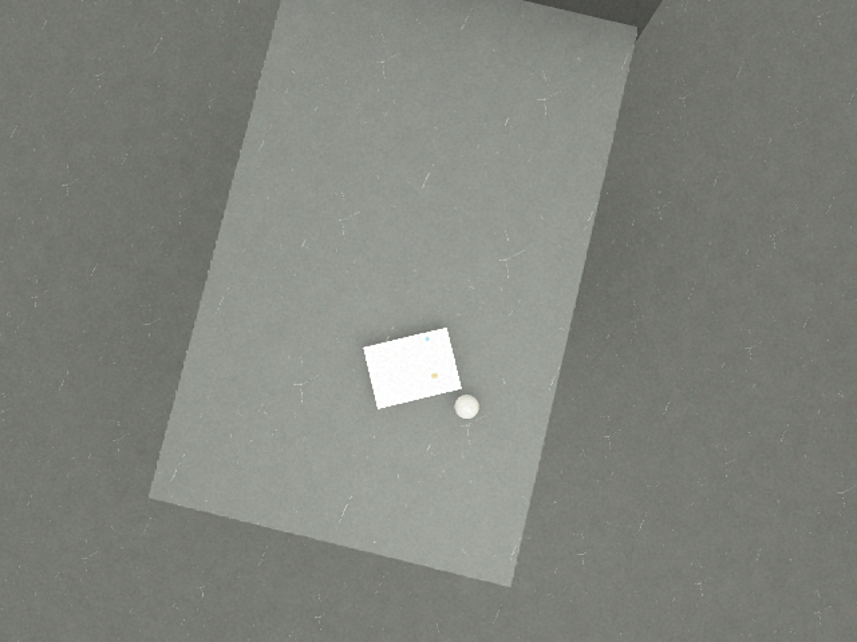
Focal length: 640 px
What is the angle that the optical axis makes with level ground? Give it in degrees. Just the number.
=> 86
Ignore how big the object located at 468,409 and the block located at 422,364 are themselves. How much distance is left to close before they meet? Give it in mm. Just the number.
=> 12
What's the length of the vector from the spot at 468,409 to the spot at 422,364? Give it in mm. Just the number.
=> 106
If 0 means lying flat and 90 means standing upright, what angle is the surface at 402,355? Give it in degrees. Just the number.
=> 0
